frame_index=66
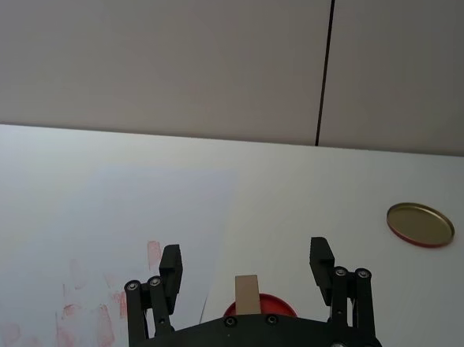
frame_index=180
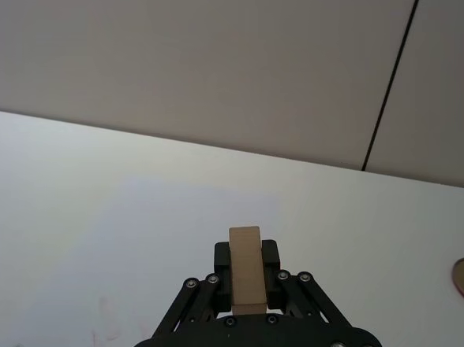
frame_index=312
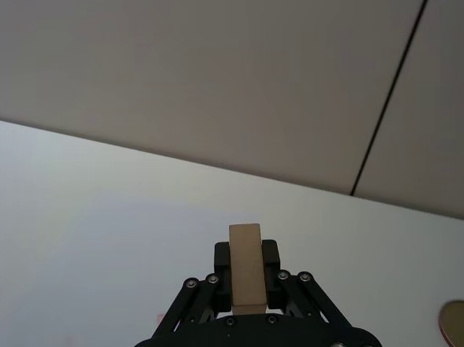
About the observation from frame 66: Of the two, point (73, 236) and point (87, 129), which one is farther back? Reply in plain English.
Point (87, 129), I'd say.
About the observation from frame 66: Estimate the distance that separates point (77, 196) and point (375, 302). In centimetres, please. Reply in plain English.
38.9 cm or so.
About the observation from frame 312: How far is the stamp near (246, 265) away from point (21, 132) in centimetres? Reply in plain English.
It comes to 48.4 cm.
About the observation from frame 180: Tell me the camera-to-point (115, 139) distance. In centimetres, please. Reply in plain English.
About 49.6 cm from the camera.
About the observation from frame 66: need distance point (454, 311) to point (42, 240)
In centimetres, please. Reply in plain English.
approx 45.8 cm
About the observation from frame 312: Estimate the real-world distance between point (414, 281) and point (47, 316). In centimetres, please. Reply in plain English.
They're about 39.9 cm apart.
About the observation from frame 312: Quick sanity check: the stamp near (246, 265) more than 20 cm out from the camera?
No.
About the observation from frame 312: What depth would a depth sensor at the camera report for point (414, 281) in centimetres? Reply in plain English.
Approximately 35.9 cm.
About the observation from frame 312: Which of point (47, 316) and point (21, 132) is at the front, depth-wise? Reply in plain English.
Looks like point (47, 316).
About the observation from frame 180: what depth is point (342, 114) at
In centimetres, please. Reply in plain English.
43.5 cm, roughly.
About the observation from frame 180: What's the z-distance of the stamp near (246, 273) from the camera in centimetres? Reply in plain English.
I'd say 15.2 cm.
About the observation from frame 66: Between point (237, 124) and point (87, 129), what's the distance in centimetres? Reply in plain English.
They're about 29.1 cm apart.
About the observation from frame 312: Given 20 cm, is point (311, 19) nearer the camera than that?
No.
